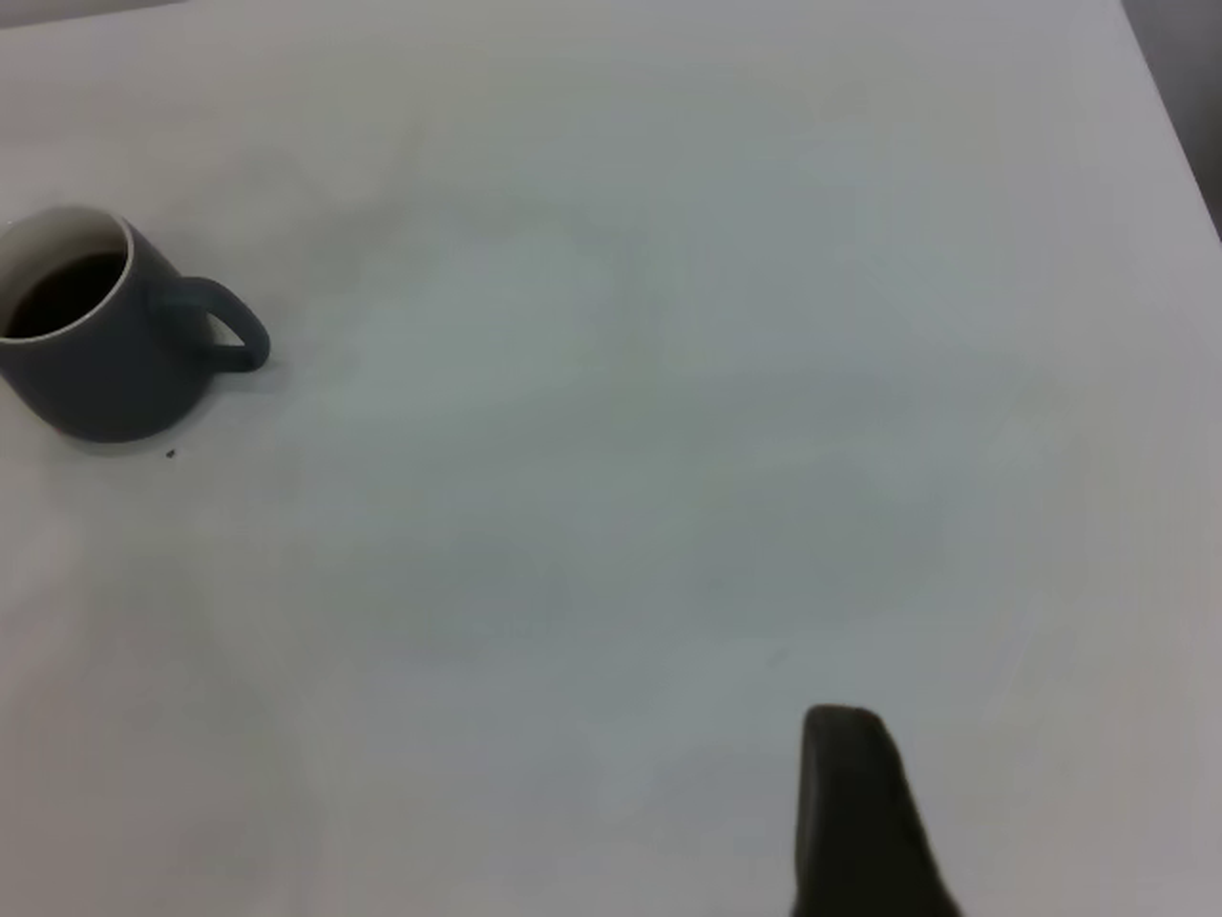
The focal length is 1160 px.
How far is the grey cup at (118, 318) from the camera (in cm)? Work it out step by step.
Physical span ≈ 9.5 cm
Edges: (48, 423), (161, 255)
Apparent span = √((161 − 48)² + (423 − 255)²) = 202 px
Distance = focal length × physical span / apparent span = 1160 × 9.5 / 202 = 54.6 cm
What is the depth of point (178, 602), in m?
0.528
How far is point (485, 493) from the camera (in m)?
0.542
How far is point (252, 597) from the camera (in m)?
0.526
